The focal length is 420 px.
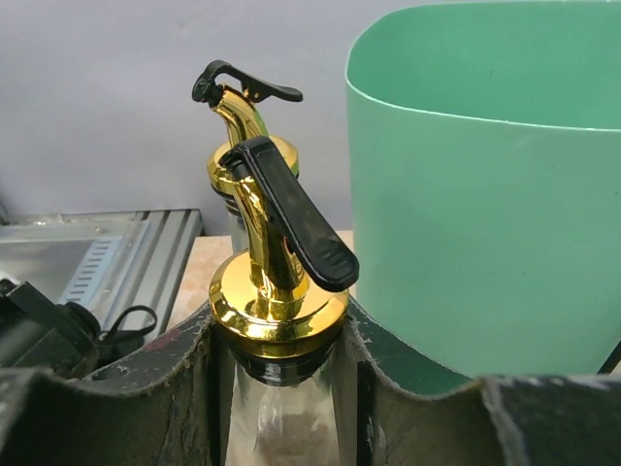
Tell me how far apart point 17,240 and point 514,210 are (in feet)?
1.976

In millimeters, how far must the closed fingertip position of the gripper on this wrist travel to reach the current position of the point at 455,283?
128

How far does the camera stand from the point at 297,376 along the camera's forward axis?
11.0cm

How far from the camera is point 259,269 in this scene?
10.1cm

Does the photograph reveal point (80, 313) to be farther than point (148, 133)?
No

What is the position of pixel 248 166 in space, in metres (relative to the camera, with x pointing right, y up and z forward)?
(-0.013, 0.014, 0.090)

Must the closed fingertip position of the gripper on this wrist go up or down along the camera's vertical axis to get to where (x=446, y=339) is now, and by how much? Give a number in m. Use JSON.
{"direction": "down", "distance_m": 0.048}

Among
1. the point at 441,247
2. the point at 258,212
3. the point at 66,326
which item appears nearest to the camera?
the point at 258,212

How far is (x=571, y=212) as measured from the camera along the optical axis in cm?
18.5

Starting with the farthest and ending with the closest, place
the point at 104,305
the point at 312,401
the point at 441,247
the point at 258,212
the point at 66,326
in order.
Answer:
1. the point at 104,305
2. the point at 66,326
3. the point at 441,247
4. the point at 312,401
5. the point at 258,212

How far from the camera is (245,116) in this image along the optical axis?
0.398 feet

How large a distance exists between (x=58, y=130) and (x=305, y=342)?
1.730 ft

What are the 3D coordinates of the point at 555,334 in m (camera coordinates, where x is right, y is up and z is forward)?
(0.139, -0.058, 0.242)

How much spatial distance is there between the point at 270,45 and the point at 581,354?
0.390 meters

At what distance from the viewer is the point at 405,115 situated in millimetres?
185

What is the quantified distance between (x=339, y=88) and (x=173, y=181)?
9.64 inches

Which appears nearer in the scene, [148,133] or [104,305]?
[104,305]

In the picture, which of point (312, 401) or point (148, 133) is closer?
point (312, 401)

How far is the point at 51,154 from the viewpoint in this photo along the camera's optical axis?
0.523 meters

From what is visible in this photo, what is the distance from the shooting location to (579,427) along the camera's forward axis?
3.2cm

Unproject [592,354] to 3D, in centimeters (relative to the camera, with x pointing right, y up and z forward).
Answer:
(16.5, -7.1, 24.9)

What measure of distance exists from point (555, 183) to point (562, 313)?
8.8 cm

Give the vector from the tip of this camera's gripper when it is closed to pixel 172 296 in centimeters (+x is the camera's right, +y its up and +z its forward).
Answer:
(-14.4, -4.9, 31.1)

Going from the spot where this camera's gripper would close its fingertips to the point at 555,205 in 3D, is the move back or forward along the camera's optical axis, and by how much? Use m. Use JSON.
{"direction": "forward", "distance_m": 0.036}

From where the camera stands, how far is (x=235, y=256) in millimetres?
114

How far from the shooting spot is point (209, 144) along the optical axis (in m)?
0.515

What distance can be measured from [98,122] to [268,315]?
489mm
